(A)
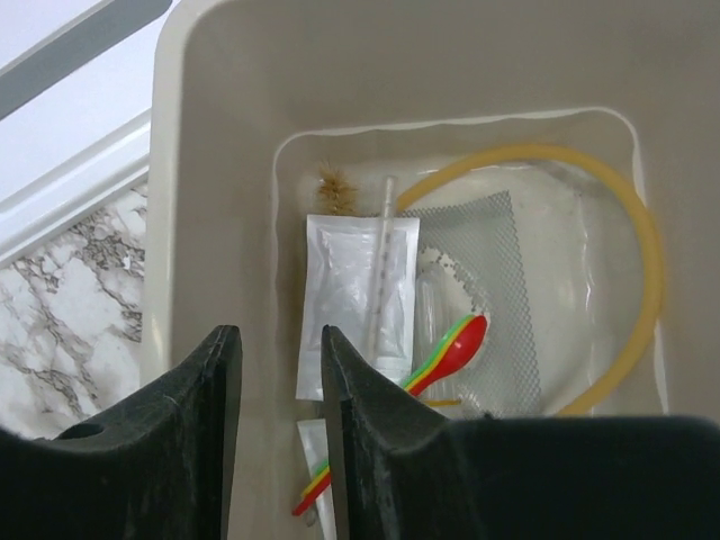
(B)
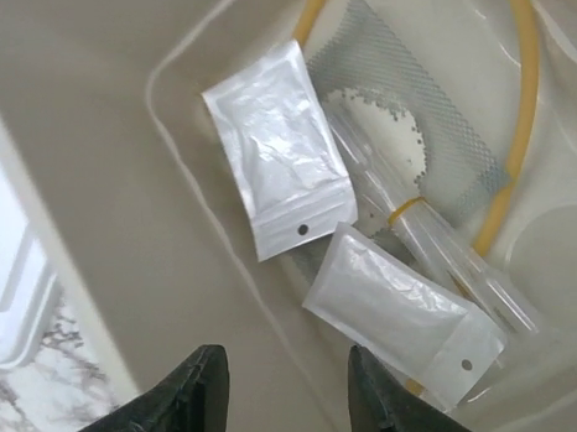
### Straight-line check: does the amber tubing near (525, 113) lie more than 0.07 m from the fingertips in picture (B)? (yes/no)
Yes.

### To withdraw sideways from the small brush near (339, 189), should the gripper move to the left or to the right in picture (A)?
Left.

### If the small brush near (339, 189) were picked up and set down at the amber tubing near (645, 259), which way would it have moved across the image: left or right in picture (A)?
Right.

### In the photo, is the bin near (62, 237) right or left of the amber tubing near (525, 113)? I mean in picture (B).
Left.

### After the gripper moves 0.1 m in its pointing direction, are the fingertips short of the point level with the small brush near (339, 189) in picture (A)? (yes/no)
Yes.

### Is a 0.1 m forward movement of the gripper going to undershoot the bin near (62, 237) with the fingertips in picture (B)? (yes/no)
No.

